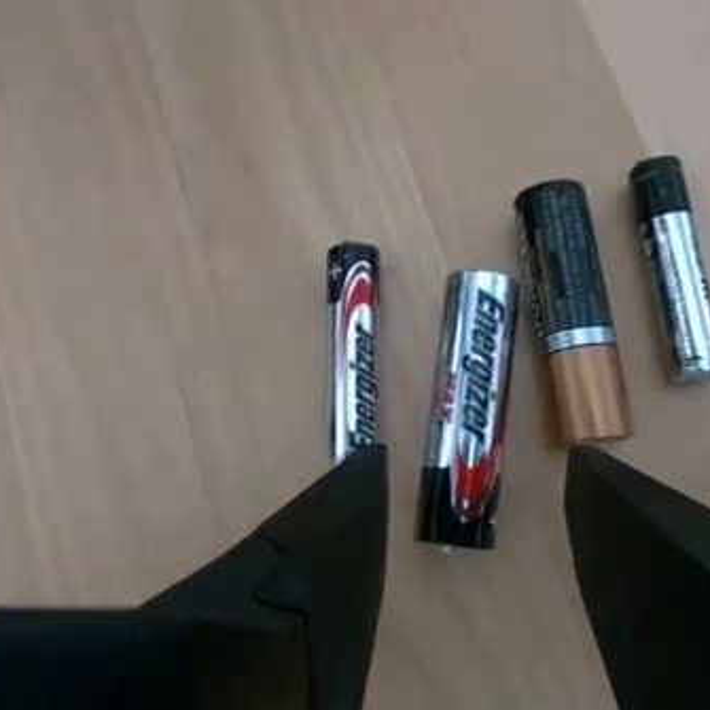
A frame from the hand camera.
Using column numbers that increase to the right, is the column of the copper-and-black battery at (571, 306) the smaller number compared with the silver Energizer battery at (694, 344)?
=> yes
In a horizontally flipped copy of this photo, is the copper-and-black battery at (571, 306) to the right or left of the silver Energizer battery at (694, 344)?
=> right
